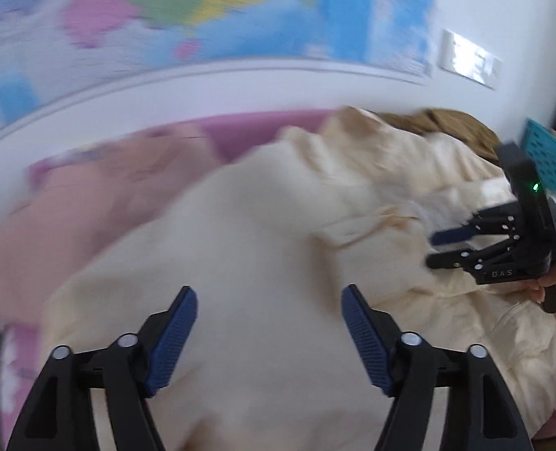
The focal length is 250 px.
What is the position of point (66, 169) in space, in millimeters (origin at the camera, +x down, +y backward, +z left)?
(-76, -246, 282)

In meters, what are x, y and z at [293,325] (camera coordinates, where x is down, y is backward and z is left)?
(0.079, -0.189, -0.013)

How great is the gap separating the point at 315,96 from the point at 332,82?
37 mm

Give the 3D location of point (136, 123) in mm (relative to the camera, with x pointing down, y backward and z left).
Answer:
(-158, -322, 215)

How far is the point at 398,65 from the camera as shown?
1.130 feet

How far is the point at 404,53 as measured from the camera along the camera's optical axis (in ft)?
1.075

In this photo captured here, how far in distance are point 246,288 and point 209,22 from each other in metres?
0.332

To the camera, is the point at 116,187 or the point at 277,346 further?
the point at 116,187

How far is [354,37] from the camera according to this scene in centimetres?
30.0

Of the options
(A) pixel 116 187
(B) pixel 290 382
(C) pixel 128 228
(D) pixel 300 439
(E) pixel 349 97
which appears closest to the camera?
(D) pixel 300 439

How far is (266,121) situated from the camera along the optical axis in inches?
14.47

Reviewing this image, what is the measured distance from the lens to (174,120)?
1.117 ft

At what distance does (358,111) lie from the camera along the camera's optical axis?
0.332 meters

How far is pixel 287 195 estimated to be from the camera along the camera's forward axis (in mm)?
288

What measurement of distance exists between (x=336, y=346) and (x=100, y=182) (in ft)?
1.033

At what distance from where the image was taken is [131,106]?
11.85 inches

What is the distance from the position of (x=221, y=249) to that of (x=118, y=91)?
286 mm

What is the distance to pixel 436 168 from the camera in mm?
329

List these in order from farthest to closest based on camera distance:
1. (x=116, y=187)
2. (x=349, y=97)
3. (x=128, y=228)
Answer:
(x=349, y=97)
(x=116, y=187)
(x=128, y=228)

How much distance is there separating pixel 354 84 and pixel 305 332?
1.248 ft

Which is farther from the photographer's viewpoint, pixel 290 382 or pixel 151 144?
pixel 151 144

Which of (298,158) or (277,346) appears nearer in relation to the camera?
(277,346)

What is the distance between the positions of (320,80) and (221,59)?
0.514 ft
